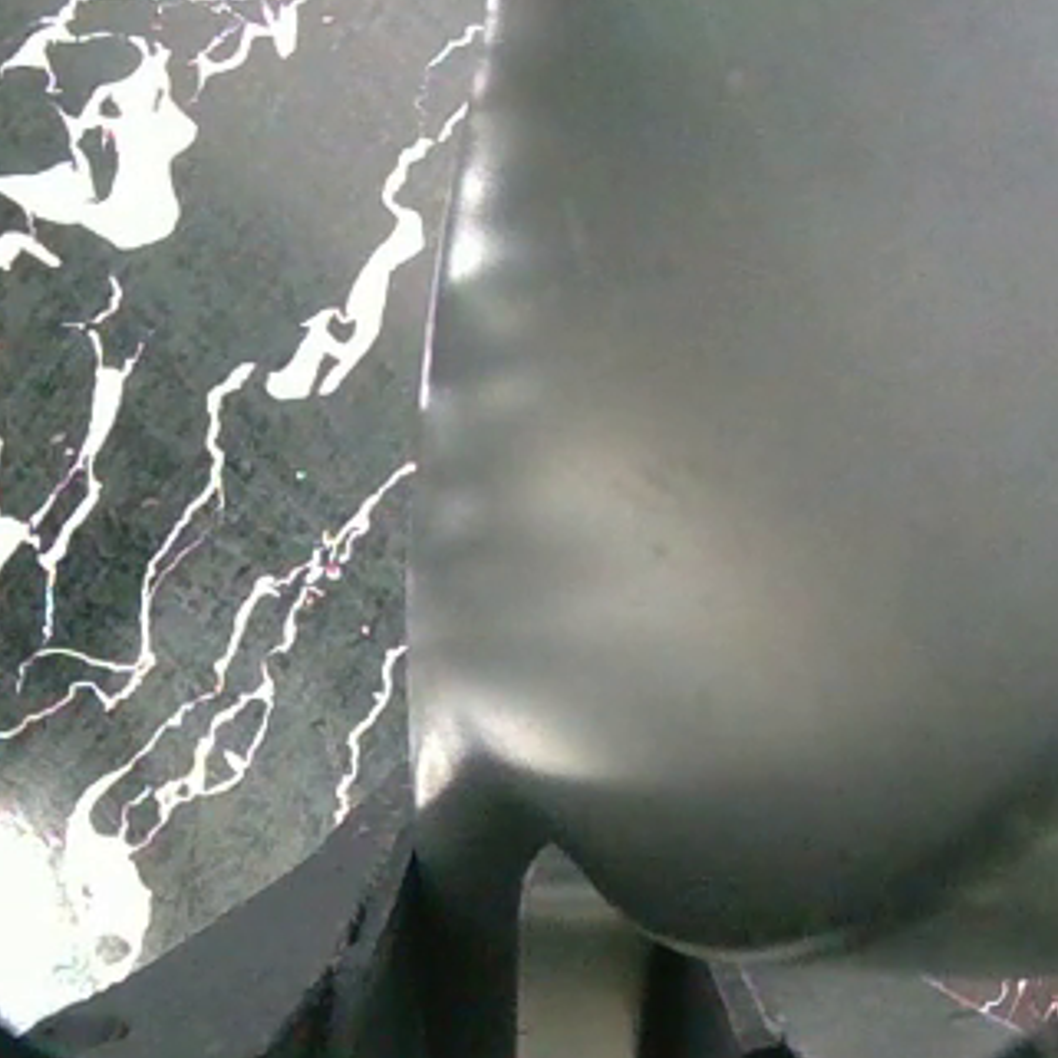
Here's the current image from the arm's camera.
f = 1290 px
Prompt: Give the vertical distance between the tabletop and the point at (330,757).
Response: 0 mm.

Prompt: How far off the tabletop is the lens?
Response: 256 mm.

